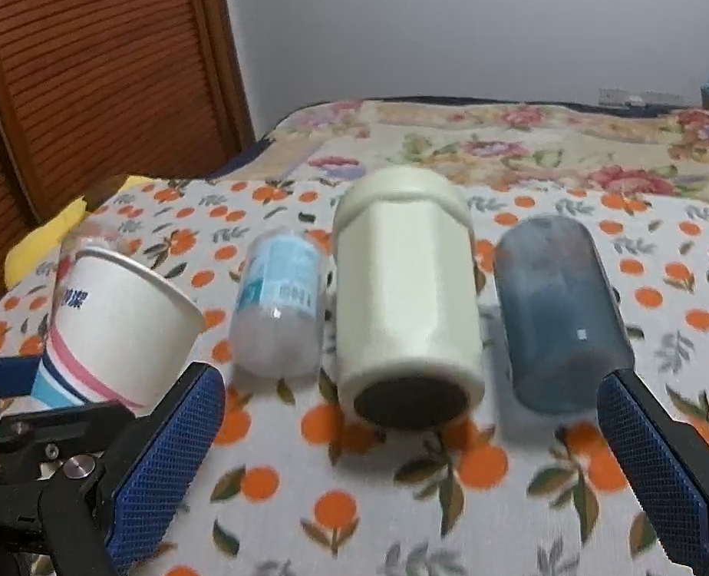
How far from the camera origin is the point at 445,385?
20.2 cm

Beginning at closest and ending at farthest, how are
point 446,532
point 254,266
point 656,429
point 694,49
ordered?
point 656,429 < point 446,532 < point 254,266 < point 694,49

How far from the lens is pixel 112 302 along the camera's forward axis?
0.559 ft

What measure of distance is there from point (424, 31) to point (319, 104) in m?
0.800

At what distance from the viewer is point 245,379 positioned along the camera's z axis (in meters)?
0.287

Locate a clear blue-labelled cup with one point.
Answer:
(281, 302)

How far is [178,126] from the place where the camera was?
1167mm

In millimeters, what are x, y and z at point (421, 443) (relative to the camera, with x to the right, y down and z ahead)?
(33, 81, 234)

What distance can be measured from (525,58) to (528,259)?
1.981 meters

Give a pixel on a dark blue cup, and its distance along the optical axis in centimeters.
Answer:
(558, 314), 21.0 centimeters

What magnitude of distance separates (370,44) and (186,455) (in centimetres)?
223.6

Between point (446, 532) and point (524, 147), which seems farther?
point (524, 147)

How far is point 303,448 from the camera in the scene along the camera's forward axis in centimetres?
24.3

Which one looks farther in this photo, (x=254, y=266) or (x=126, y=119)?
(x=126, y=119)

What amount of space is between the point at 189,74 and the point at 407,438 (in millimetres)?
1246

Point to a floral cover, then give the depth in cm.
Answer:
[500,145], 108.7 cm

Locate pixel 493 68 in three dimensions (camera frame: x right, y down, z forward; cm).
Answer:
(61.7, -98.6, 190.2)

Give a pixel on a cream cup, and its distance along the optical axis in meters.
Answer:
(404, 299), 0.214 meters

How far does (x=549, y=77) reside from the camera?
1.845 metres

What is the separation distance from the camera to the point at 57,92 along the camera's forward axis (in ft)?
2.552

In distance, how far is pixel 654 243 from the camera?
0.316m
